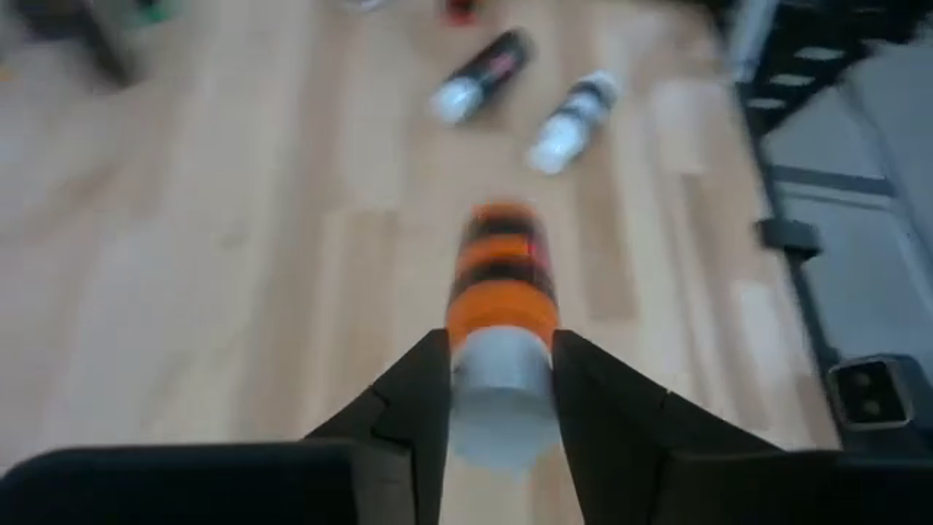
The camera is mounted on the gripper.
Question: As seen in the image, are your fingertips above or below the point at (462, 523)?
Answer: above

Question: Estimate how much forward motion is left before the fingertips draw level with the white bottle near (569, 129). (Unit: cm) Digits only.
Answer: 27

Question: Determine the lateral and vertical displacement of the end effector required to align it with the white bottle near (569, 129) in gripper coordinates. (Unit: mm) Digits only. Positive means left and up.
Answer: -64, 32

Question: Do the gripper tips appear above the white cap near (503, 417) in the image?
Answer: yes

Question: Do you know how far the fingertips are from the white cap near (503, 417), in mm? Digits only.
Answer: 17

